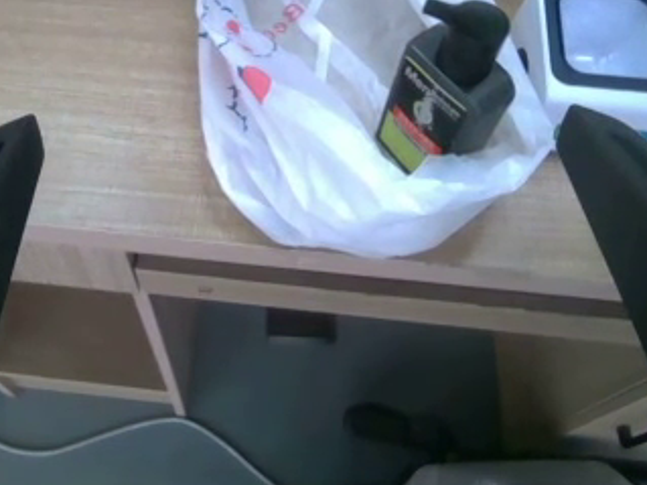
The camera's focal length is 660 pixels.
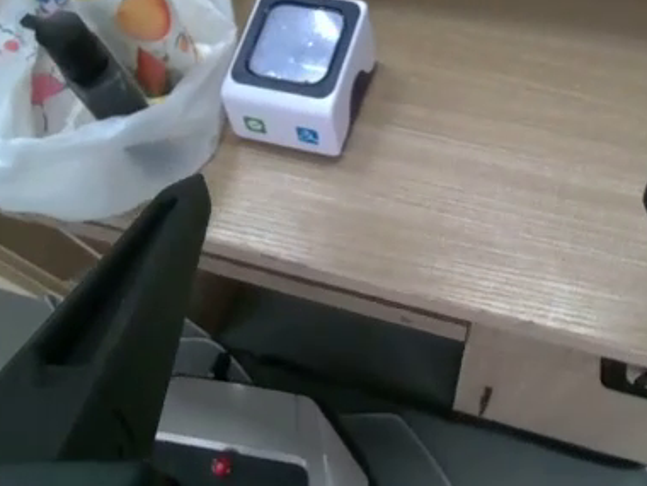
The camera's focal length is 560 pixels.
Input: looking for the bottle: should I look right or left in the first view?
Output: Right.
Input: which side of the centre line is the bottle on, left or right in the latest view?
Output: Left.
